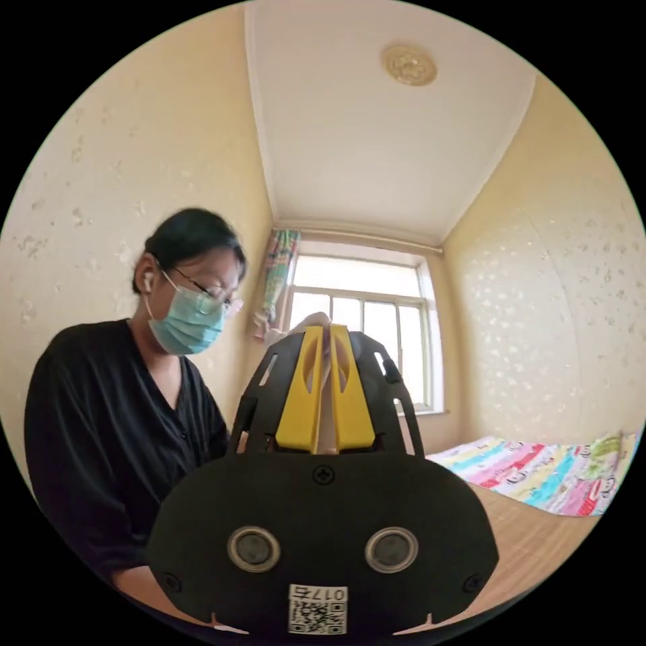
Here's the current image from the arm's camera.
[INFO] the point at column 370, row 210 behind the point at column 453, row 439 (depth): 0.6 m
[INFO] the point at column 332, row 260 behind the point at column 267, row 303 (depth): 0.8 m
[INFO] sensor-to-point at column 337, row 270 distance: 2.9 m
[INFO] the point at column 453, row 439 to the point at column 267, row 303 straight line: 2.9 m
